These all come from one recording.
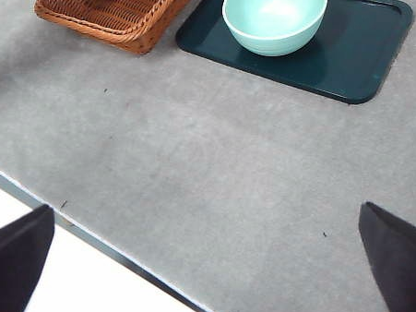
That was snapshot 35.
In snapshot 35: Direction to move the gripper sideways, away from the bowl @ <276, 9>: left.
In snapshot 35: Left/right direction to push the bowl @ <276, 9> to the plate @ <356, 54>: right.
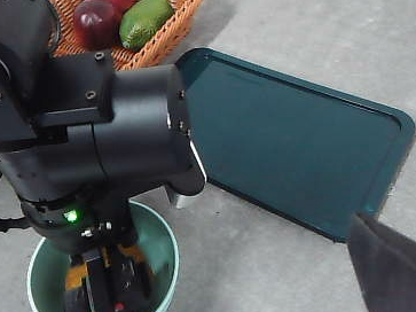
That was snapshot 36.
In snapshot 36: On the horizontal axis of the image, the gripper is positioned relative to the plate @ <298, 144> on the left.
